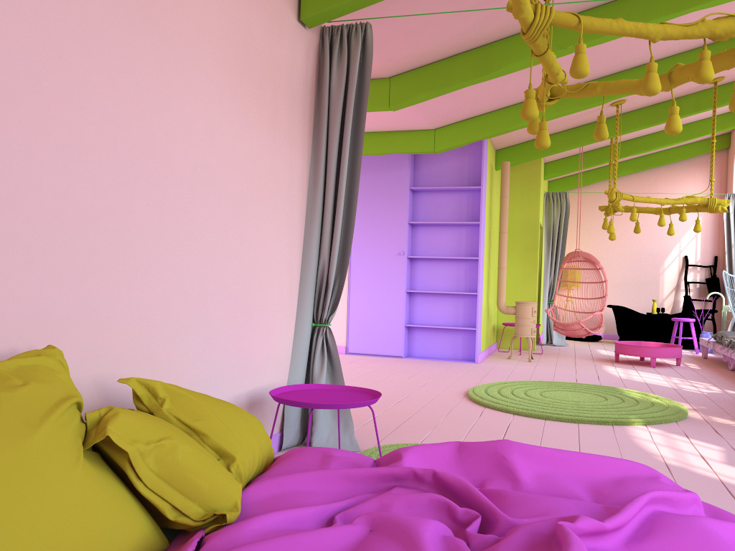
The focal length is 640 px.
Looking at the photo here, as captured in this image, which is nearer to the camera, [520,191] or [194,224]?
[194,224]

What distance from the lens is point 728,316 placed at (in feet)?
39.1

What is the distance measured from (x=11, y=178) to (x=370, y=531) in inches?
59.9

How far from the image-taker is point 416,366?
7.98 metres

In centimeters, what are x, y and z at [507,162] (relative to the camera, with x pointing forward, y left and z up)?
(905, -198, 171)

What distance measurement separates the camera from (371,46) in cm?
417

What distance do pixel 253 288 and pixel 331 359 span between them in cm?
90

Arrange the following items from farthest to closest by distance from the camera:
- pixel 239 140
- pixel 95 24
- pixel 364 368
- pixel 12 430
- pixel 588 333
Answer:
1. pixel 588 333
2. pixel 364 368
3. pixel 239 140
4. pixel 95 24
5. pixel 12 430

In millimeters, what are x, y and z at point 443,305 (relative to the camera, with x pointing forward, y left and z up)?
(8790, -1056, -320)

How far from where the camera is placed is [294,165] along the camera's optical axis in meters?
3.99

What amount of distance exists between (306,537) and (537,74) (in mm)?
6104

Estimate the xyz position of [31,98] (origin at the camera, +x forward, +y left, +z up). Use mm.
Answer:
(2053, 1082, 594)

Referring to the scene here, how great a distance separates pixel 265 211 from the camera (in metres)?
3.64

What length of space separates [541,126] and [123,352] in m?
2.89

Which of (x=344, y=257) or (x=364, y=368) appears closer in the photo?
(x=344, y=257)

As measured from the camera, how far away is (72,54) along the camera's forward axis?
221 centimetres

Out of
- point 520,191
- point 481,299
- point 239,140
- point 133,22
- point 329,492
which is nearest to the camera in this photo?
point 329,492

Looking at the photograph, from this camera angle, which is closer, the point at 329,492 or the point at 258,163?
the point at 329,492

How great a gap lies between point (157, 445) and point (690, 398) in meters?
5.88

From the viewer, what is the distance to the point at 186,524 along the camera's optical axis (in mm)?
1768

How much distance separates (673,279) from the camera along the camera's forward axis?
12.7 m

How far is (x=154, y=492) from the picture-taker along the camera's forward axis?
5.78 feet

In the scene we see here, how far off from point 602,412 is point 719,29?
3.02 m
